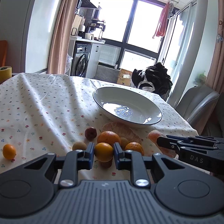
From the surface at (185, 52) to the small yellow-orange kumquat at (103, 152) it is 1.506 meters.
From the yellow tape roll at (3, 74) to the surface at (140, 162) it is 0.545 meters.
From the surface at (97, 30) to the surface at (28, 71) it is 2.238 meters.
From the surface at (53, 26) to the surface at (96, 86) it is 0.943 meters.
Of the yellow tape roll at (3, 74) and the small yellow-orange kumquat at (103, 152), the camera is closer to the small yellow-orange kumquat.
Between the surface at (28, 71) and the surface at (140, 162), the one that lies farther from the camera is the surface at (28, 71).
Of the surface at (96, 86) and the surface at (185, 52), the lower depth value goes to the surface at (96, 86).
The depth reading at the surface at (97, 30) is 2.460 meters.
